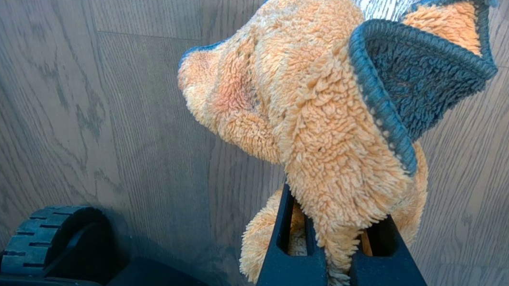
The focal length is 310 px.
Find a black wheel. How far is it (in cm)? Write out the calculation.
Location: (39, 240)
Endpoints: (31, 214), (60, 253)
Apparent span = sqrt((60 - 31)^2 + (253 - 214)^2) = 49 px
Physical span ≈ 6.3 cm
Distance = focal length * physical span / apparent span = 310 * 6.3 / 49 = 39.9 cm
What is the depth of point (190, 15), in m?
0.358
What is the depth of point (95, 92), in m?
0.396
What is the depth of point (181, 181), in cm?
44.6
